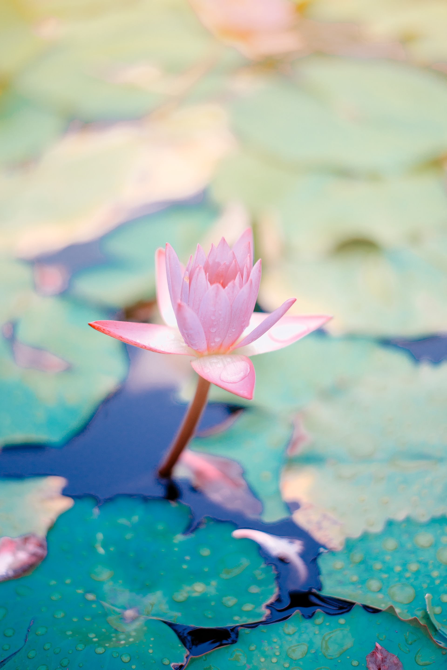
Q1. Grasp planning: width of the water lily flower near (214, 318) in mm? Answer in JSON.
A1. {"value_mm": 94}

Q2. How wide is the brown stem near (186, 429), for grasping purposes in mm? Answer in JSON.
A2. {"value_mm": 6}

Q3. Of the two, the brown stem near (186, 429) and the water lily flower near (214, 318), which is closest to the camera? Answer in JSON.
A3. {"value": "water lily flower"}

